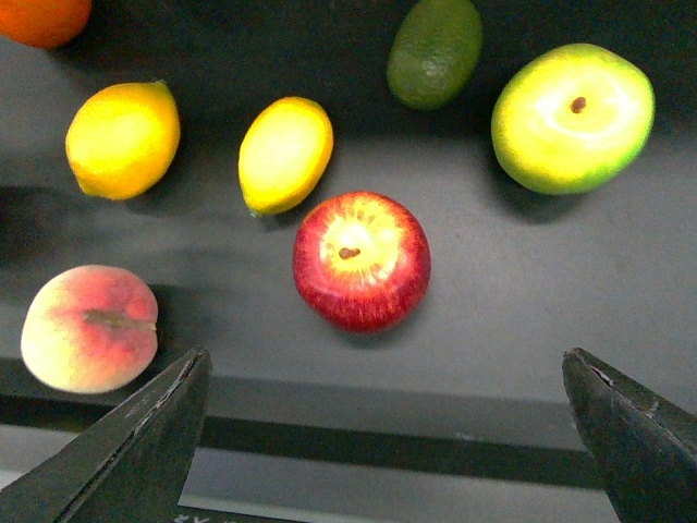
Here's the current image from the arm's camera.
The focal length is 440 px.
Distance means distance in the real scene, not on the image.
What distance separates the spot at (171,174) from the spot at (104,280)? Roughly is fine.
About 0.10 metres.
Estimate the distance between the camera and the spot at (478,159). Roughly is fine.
About 0.30 metres.
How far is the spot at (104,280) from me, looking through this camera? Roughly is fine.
About 0.27 metres.
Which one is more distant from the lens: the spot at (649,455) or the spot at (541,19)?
The spot at (541,19).
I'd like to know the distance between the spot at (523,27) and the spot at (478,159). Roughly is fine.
About 0.11 metres.
